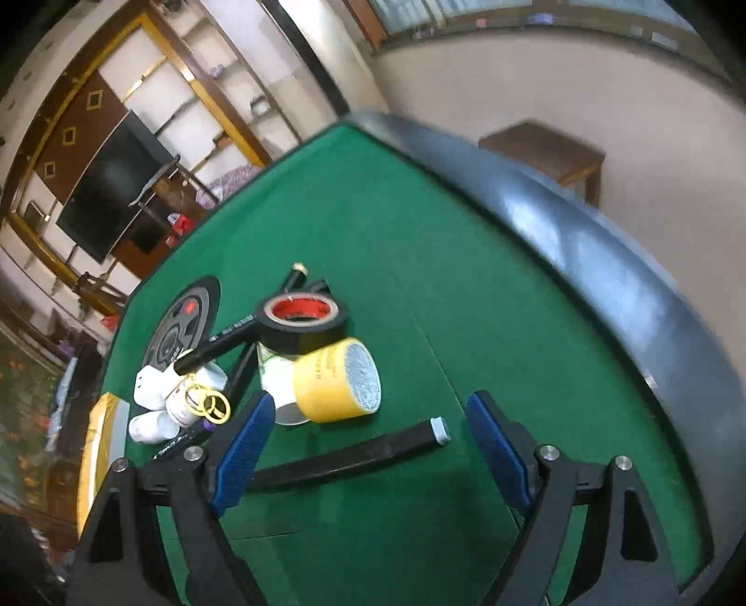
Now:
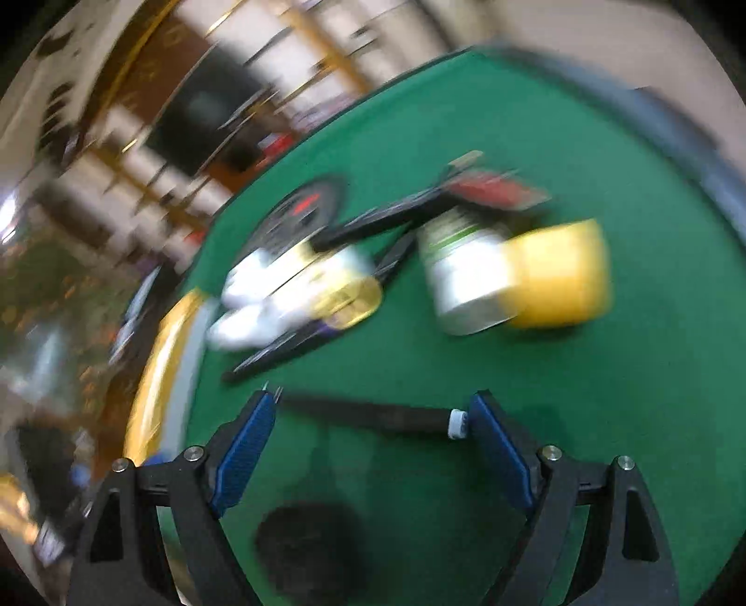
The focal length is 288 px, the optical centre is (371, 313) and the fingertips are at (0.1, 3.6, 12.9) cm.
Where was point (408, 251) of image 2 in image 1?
[248, 363]
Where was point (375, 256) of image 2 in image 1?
[227, 370]
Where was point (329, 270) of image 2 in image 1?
[197, 383]
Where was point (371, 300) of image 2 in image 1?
[224, 410]
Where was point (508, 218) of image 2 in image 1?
[298, 340]
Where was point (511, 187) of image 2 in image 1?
[314, 303]
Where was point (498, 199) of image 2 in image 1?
[297, 320]
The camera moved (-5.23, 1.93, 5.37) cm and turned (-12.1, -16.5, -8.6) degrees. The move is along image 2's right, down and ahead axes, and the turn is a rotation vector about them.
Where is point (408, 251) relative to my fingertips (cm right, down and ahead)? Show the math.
In image 1: (248, 363)
Lens distortion: too large to triangulate
Estimated depth ≈ 18.2 cm
Right of the camera ≈ 2.4 cm
Down from the camera ≈ -4.1 cm
Offset = (right, down, depth) - fingertips = (2.4, -4.1, 18.2) - (0.1, 3.6, 12.9) = (2.3, -7.7, 5.3) cm
Would closing now pinch that exact spot? no
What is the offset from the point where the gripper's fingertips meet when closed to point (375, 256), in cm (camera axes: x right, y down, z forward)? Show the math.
In image 1: (227, 370)
Lens distortion: too large to triangulate
Estimated depth ≈ 19.5 cm
Right of the camera = (x - centre x) × depth / focal length = (375 - 371) × 19.5 / 288 = 0.3 cm
Down from the camera = (y - centre y) × depth / focal length = (256 - 313) × 19.5 / 288 = -3.9 cm
Offset = (right, down, depth) - fingertips = (0.3, -3.9, 19.5) - (0.1, 3.6, 12.9) = (0.2, -7.5, 6.6) cm
Would closing now pinch that exact spot? no
